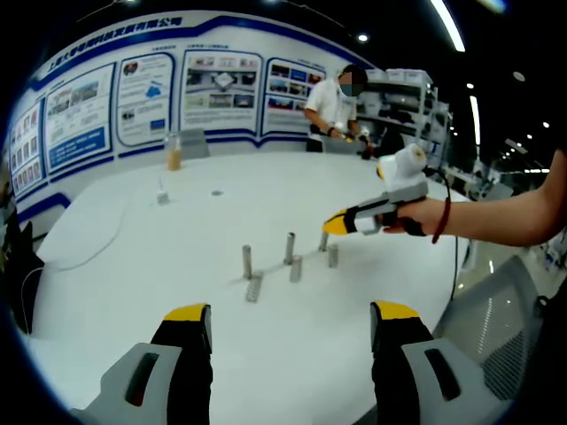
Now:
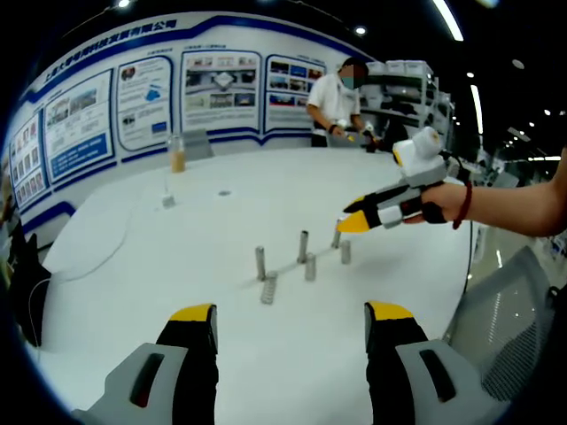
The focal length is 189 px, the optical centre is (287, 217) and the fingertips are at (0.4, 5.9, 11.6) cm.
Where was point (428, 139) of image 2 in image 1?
[411, 157]
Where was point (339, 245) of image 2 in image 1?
[327, 248]
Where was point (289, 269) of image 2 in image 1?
[275, 269]
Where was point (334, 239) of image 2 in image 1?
[321, 242]
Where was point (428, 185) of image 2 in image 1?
[407, 201]
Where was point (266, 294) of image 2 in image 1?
[252, 292]
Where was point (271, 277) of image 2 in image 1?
[257, 276]
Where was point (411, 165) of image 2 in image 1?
[392, 181]
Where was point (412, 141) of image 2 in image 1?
[395, 158]
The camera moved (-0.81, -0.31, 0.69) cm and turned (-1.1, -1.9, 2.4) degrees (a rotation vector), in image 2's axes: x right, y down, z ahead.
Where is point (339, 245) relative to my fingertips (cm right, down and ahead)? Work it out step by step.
In image 1: (327, 248)
Lens distortion: small
With the camera's turn undone = (327, 248) rotated by (1.1, 1.9, -2.4) degrees = (335, 243)
Shift in x = 335 − 339 = -4 px, too small to triangulate
Estimated depth ≈ 34.2 cm
Right of the camera ≈ 9.7 cm
Down from the camera ≈ 5.3 cm
From the fingertips = (right, down, depth) − fingertips = (9.7, 5.3, 34.2) − (0.4, 5.9, 11.6) = (9.3, -0.6, 22.6) cm
If I closed now, would that point be between the fingertips? no
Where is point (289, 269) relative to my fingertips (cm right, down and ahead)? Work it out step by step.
In image 1: (275, 269)
Lens distortion: small
With the camera's turn undone = (275, 269) rotated by (1.1, 1.9, -2.4) degrees = (283, 265)
Shift in x = 283 − 289 = -6 px, too small to triangulate
Estimated depth ≈ 28.9 cm
Right of the camera ≈ 0.2 cm
Down from the camera ≈ 8.2 cm
From the fingertips = (right, down, depth) − fingertips = (0.2, 8.2, 28.9) − (0.4, 5.9, 11.6) = (-0.2, 2.3, 17.3) cm
If I closed now, would that point be between the fingertips? no
